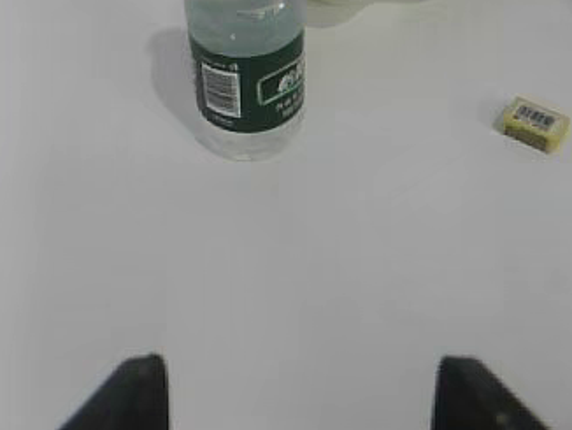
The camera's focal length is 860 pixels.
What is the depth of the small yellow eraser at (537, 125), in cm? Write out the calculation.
Actual span ≈ 3.5 cm
Opposite edges: (504, 111), (563, 137)
Span in the image = √((563 - 504)² + (137 - 111)²) = 64 px
Distance = focal length · actual span / span in the image = 860 · 3.5 / 64 = 47.0 cm
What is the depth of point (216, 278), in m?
0.423
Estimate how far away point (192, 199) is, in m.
0.457
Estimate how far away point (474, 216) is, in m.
0.444
